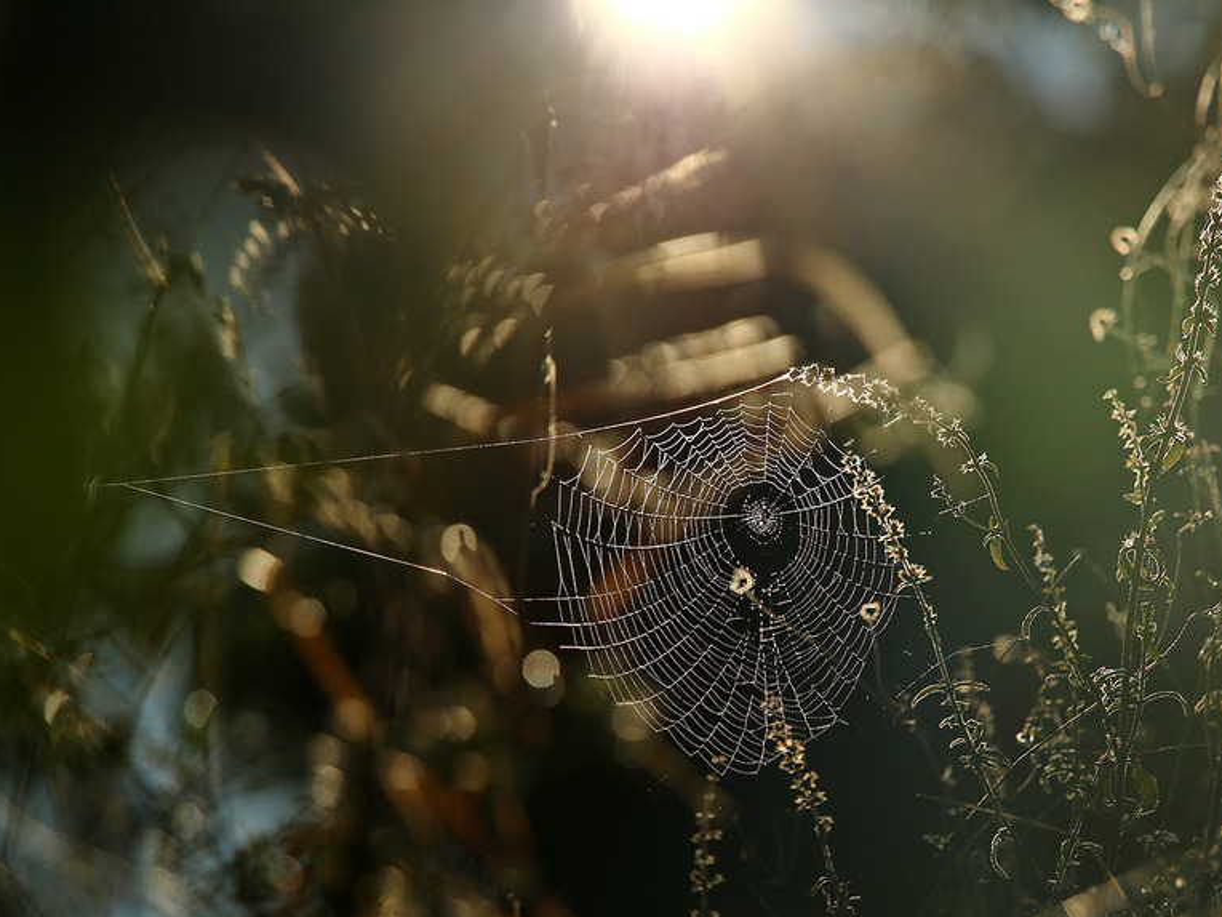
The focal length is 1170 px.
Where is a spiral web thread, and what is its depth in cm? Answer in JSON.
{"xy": [725, 576], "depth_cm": 62.5}
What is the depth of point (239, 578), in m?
0.555
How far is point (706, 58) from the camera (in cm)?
61.0
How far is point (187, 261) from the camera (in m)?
0.545
